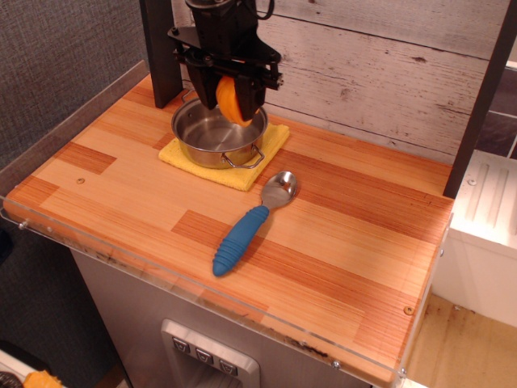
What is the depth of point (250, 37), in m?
0.390
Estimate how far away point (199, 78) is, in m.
0.412
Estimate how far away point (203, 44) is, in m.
0.383
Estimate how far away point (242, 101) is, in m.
0.406
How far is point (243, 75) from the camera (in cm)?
38.5
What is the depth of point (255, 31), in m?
0.394
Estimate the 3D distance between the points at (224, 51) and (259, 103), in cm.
6.8
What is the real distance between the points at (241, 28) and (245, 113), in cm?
7.0
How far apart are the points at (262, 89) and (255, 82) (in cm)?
2.8
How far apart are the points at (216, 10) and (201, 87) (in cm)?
8.8
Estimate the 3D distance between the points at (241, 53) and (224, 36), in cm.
2.0
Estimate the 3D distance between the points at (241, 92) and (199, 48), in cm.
4.7
